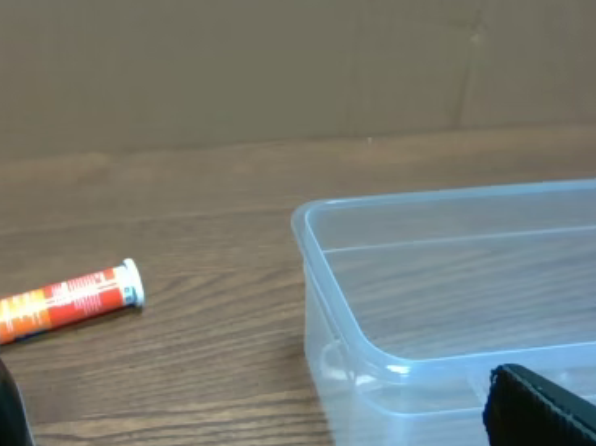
Prompt: Compared with panning right, does panning the camera left carry more or less chance of the container seen at (558, 277) blocking the middle of the view?
[A] less
[B] more
Response: A

Prompt: If the image is split into two equal columns numbered 0 and 1 from the left, which holds the container seen at (558, 277), column 0 or column 1?
[A] column 0
[B] column 1
Response: B

